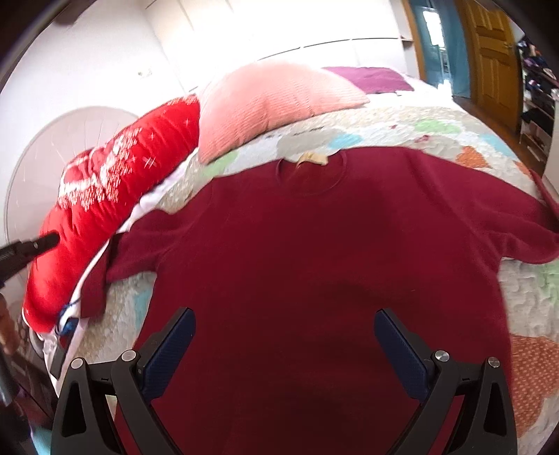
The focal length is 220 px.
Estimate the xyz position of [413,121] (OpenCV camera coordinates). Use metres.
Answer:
(0.248, -0.237, 0.295)

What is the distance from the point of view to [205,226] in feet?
0.882

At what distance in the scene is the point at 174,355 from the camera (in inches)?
3.24

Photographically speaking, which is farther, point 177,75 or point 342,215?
point 177,75

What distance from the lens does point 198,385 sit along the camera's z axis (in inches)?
5.59

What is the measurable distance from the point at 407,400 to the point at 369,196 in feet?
0.636

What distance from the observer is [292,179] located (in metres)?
0.281

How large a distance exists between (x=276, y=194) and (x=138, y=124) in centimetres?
56.2

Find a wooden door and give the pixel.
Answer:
(496, 53)

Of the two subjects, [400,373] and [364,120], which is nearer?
[400,373]

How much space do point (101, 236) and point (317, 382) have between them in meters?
0.542

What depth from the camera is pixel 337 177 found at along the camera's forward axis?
0.254 meters

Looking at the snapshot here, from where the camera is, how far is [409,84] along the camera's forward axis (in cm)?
43.2

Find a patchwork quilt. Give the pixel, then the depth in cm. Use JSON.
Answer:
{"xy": [384, 130], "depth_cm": 30.4}

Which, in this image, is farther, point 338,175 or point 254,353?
point 338,175

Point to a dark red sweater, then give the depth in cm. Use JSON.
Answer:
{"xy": [314, 263], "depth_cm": 18.5}

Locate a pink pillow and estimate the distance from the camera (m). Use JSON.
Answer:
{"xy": [266, 102], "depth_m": 0.377}

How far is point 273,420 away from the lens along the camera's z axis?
111 millimetres

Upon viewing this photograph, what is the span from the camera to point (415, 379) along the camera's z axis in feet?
0.198

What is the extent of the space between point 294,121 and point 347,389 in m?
0.496

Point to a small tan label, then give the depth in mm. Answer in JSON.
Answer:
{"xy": [313, 159], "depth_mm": 290}

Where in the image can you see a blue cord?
(60, 316)

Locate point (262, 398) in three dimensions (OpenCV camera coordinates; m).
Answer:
(-0.012, 0.105, 0.125)
